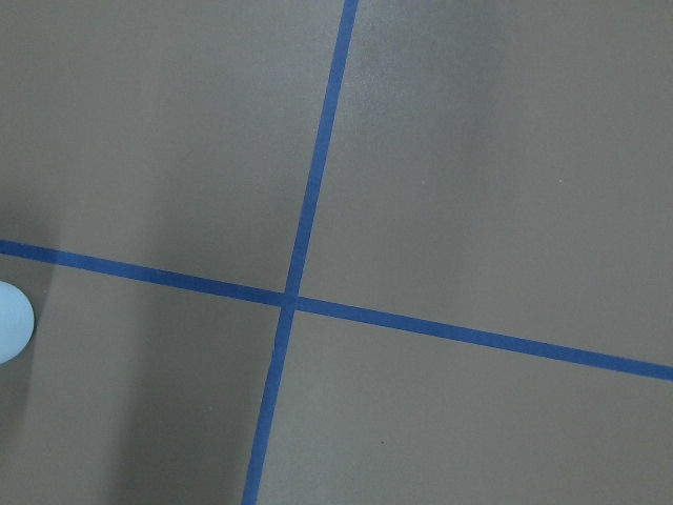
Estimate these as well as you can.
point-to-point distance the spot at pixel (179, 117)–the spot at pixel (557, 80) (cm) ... 28
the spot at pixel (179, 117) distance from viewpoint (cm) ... 35
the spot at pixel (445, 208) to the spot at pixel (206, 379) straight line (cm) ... 21
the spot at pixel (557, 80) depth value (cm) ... 36
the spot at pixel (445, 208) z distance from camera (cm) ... 35
